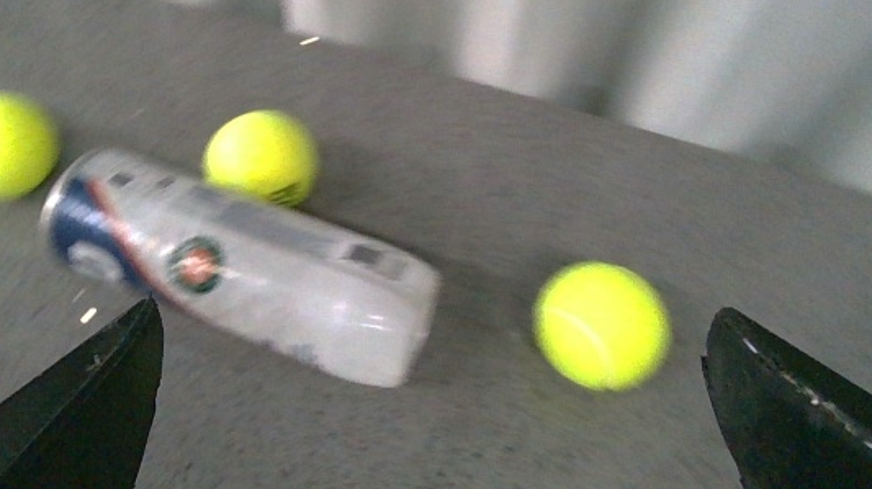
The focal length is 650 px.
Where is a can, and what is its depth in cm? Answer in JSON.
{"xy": [313, 290], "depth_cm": 32.4}
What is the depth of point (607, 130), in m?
0.507
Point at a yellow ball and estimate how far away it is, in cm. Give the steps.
Location: (601, 319)
Opposite edges: (553, 277), (650, 374)
Size in pixels = sqrt((650 - 553)^2 + (374 - 277)^2) = 137 px
Actual size ≈ 7.1 cm
Distance = focal length * actual size / size in pixels = 650 * 7.1 / 137 = 33.7 cm
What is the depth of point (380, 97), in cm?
53.1
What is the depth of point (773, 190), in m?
0.468
